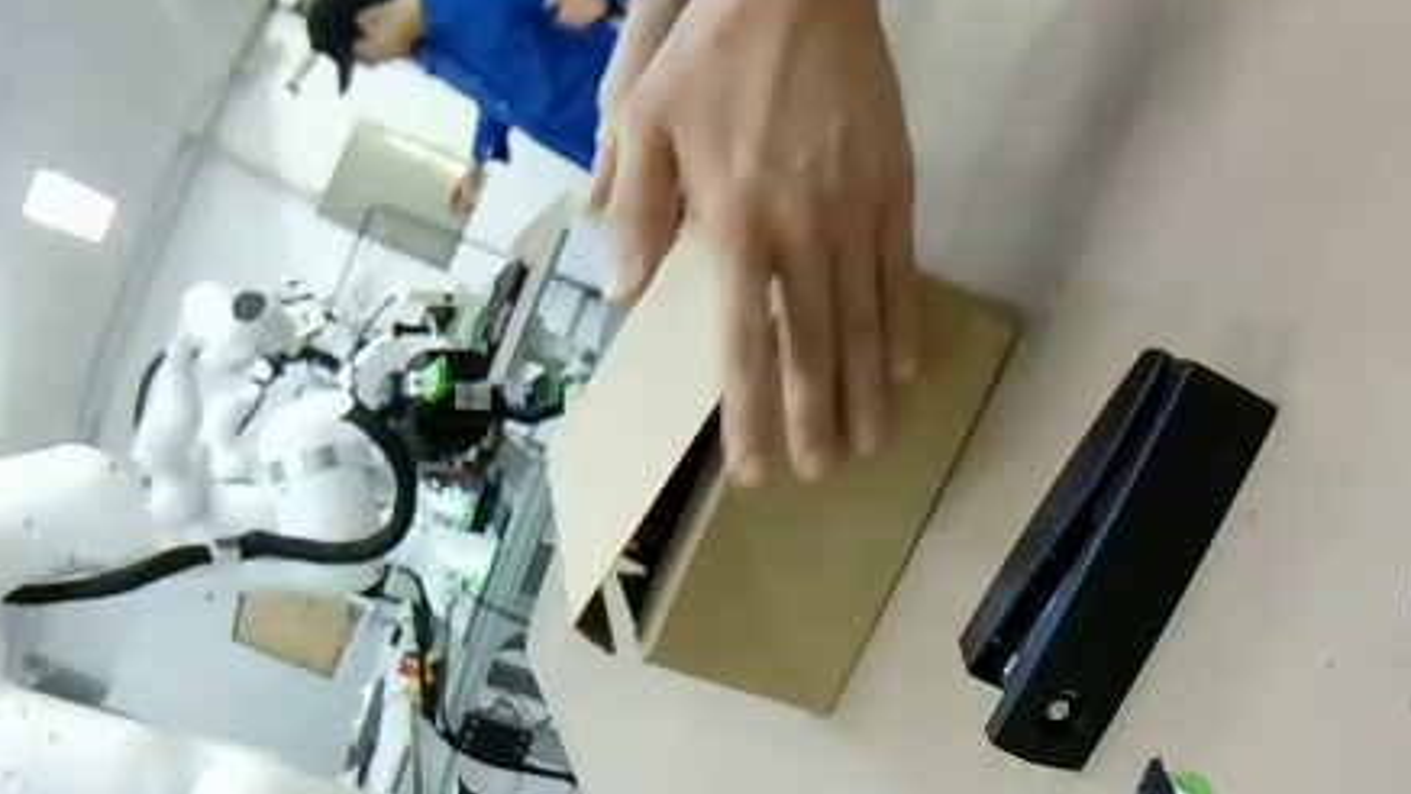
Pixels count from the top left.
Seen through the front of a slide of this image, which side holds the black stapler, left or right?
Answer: right
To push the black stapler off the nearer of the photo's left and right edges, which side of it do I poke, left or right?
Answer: left
